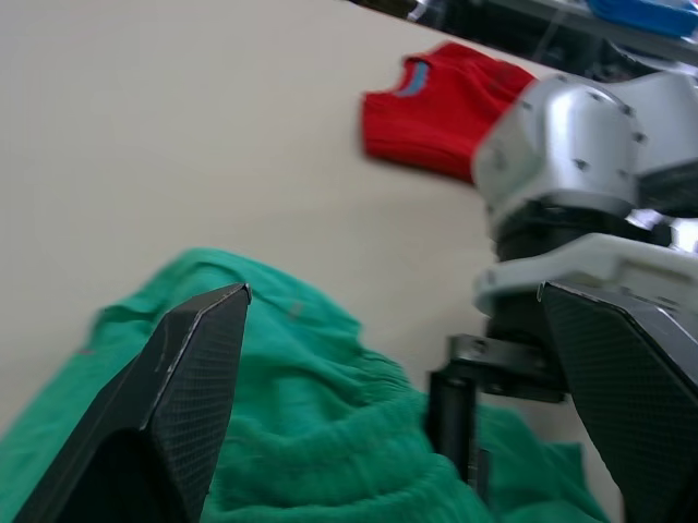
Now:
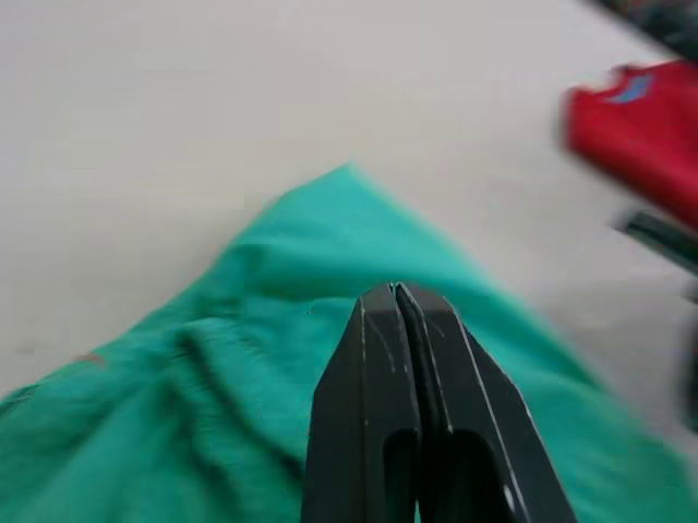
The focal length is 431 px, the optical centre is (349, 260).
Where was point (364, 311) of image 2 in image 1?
on the gripper
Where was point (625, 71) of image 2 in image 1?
[409, 61]
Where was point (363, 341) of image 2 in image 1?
on the gripper
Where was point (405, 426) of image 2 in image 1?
on the gripper
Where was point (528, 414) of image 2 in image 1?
on the gripper
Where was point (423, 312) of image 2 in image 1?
on the gripper
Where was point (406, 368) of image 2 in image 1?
on the gripper
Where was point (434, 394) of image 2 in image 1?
on the gripper
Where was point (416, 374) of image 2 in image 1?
on the gripper
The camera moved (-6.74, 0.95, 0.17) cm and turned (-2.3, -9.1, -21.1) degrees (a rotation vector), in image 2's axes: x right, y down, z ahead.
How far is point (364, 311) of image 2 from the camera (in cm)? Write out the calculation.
Same point in image 1: it moves with the camera, so can't triangulate
Depth by eye ~ 7.5 cm
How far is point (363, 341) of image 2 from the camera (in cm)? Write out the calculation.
Same point in image 1: it moves with the camera, so can't triangulate
Depth by eye ~ 6.9 cm
